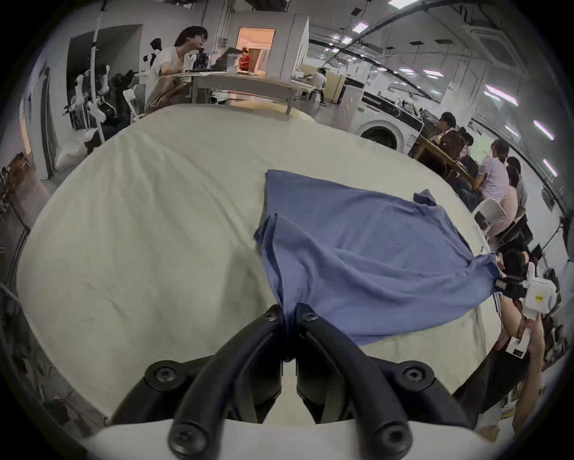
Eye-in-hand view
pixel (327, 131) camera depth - 71.8 cm
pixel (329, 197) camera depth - 31.4 cm
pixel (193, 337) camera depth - 14.6 cm
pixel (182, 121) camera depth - 47.8 cm
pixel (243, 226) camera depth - 25.1 cm
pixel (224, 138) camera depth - 42.8 cm
